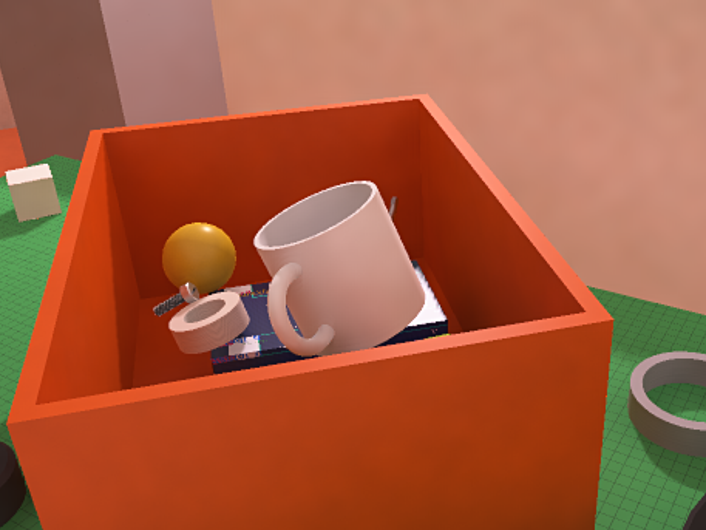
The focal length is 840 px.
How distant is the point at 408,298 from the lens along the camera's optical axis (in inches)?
20.14

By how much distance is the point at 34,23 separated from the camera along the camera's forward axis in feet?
8.781

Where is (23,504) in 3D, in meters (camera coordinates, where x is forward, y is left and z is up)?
(0.597, 0.223, -0.163)

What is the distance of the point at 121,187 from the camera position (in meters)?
0.764

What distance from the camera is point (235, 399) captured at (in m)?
0.416

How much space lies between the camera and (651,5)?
38.24 inches

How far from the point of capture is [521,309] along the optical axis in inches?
21.86

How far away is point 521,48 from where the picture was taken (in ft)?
3.585

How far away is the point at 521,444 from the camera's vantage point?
0.464 meters

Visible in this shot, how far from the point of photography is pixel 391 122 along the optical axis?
0.776m

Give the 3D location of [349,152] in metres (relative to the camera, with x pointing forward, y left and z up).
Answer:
(0.783, 0.002, 0.105)

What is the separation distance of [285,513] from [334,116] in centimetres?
40.8

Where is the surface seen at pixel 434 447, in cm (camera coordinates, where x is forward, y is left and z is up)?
(45.4, -4.5, -9.8)
